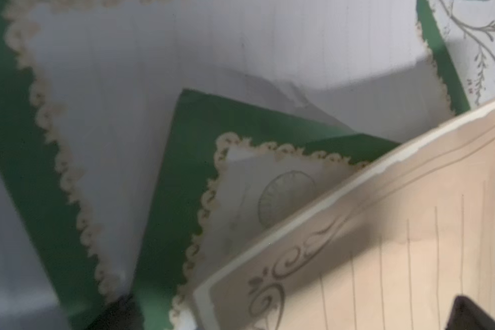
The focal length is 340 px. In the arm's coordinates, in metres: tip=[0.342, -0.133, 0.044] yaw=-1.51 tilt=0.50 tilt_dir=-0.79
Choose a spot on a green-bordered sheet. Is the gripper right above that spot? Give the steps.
Green-bordered sheet: pixel (80, 29)
Spot straight below the gripper: (263, 262)
Gap right in the picture ≈ -0.048 m
Gap up in the picture ≈ 0.072 m
Picture right, in the arm's axes = (cos(yaw), sin(yaw)) = (cos(-1.51), sin(-1.51)) = (0.061, -0.998)
Picture up, in the arm's axes = (-sin(yaw), cos(yaw)) = (0.998, 0.061)
Move = gap right * picture right + gap up * picture up = -0.048 * (0.061, -0.998) + 0.072 * (0.998, 0.061) = (0.069, 0.052) m
Target = tip + move = (0.342, -0.133) + (0.069, 0.052) = (0.411, -0.081) m
Distance to move = sqrt(0.069^2 + 0.052^2) = 0.086 m
Lined up (within 0.02 m)? 0.086 >= 0.02, so no
